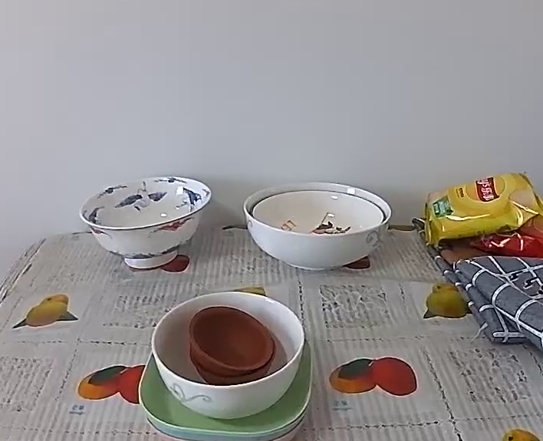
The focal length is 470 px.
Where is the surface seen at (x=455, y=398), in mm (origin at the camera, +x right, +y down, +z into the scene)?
(172, 162, 395)

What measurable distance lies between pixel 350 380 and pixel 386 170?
42.2 centimetres

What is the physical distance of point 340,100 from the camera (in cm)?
71.4

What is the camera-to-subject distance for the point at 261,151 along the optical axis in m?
0.737

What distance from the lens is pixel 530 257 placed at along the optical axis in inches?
24.45

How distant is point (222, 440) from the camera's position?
32.1cm

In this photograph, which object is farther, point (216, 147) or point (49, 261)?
point (216, 147)

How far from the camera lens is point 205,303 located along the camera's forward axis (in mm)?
409

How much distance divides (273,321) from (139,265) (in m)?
0.295

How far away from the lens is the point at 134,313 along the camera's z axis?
1.742ft

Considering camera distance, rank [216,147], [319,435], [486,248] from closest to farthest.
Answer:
[319,435] < [486,248] < [216,147]

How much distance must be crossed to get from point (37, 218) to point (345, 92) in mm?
538

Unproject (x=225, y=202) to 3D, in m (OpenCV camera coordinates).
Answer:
(-0.073, -0.030, 0.762)

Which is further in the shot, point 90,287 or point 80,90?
point 80,90

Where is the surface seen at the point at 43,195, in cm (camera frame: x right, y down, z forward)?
(-38.2, -6.3, 73.5)

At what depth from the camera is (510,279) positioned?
20.88 inches

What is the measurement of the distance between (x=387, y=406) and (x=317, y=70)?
50.3 centimetres

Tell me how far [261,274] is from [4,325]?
1.119 ft

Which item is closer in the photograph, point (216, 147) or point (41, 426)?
point (41, 426)

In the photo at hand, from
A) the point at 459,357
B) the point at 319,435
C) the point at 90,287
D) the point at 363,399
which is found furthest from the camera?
the point at 90,287

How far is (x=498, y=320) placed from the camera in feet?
1.546

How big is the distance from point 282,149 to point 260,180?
61 mm

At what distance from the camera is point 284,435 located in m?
0.330
